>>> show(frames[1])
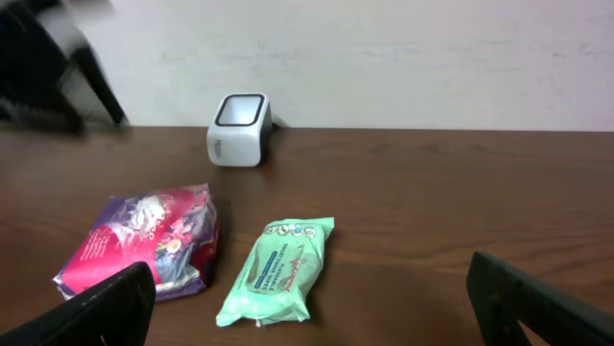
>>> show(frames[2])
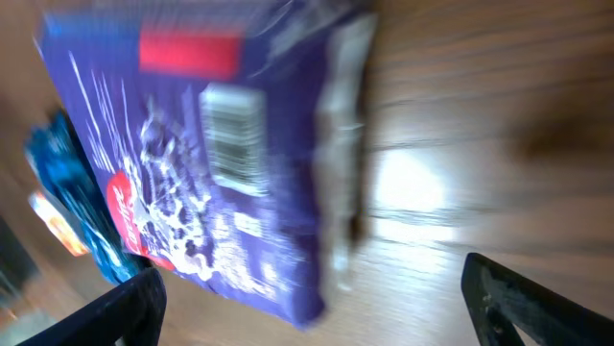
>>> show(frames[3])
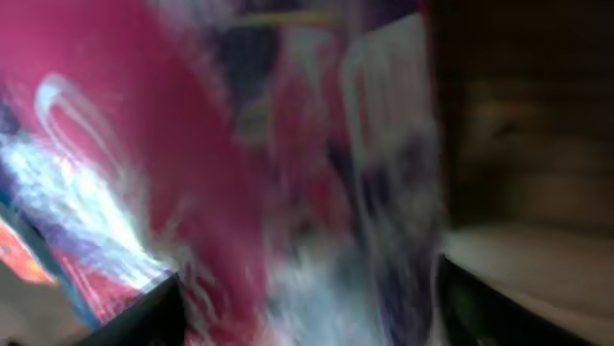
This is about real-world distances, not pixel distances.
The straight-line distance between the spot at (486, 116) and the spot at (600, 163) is 2.9 cm.
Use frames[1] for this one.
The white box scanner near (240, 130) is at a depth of 47.2 cm.
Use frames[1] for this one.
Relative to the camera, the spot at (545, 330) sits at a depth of 6.5 cm.
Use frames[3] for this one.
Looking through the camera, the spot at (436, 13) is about 7.7 cm away.
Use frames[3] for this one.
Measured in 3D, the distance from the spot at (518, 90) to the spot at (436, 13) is 2.8 cm.
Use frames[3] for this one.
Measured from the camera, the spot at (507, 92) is 7.9 cm away.
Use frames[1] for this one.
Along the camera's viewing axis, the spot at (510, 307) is 7.6 cm out.
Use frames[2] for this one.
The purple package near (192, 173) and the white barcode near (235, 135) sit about 2.9 cm from each other.
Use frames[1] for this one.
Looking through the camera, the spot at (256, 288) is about 25.9 cm away.
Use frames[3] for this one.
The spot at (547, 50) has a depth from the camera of 7.2 cm.
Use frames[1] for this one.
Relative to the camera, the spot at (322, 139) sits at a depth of 57.0 cm.
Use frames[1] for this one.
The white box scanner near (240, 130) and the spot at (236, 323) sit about 28.3 cm from each other.
